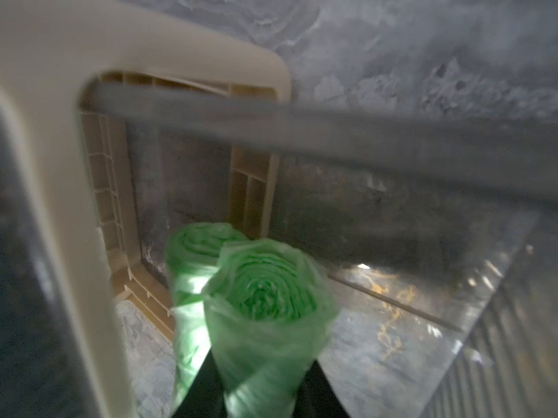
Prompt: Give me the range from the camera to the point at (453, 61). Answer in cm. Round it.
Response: 7

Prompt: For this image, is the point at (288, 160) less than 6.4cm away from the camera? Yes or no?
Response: No.

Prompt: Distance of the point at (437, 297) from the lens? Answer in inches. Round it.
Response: 4

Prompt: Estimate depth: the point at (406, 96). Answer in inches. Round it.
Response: 3

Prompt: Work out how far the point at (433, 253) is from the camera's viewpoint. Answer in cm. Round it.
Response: 9

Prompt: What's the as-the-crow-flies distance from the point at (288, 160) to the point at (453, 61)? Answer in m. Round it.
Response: 0.06

